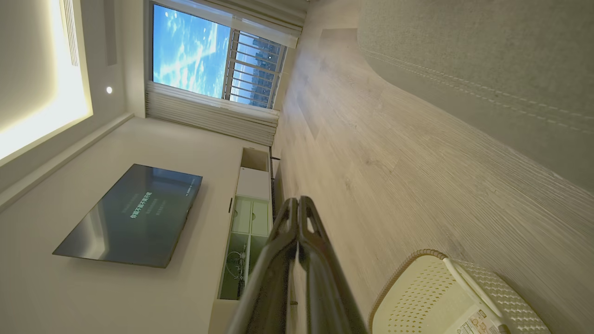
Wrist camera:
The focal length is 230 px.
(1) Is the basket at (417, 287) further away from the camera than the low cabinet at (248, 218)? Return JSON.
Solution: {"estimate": false}
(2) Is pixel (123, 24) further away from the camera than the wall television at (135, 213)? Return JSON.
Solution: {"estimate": true}
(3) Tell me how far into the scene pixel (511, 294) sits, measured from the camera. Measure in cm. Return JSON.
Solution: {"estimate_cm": 36.9}
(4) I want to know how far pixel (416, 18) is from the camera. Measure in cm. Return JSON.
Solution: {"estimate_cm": 29.3}
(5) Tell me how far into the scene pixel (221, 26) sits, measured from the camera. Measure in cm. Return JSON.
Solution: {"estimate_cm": 341.6}
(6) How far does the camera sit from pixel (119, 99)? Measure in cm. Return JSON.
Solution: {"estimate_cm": 339.6}
